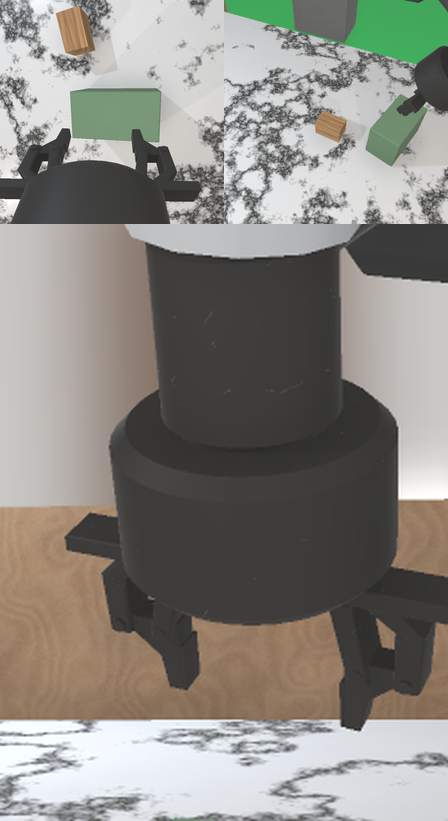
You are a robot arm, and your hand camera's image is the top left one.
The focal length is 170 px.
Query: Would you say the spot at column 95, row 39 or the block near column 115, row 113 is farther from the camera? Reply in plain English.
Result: Checking the spot at column 95, row 39 against the block near column 115, row 113, the farther from the camera turns out to be the spot at column 95, row 39.
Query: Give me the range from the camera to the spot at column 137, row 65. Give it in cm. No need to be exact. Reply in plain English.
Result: The spot at column 137, row 65 lies at roughly 25 cm from the camera.
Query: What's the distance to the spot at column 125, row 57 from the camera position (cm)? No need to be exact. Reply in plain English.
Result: Relative to the camera, the spot at column 125, row 57 sits at a depth of 25 cm.
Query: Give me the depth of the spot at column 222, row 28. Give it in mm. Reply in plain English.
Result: Along the camera's viewing axis, the spot at column 222, row 28 is 221 mm out.
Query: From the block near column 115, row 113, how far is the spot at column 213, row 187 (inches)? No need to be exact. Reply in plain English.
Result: Between the block near column 115, row 113 and the spot at column 213, row 187, the distance is 8 in.
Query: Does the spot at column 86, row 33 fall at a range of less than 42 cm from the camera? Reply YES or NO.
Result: YES
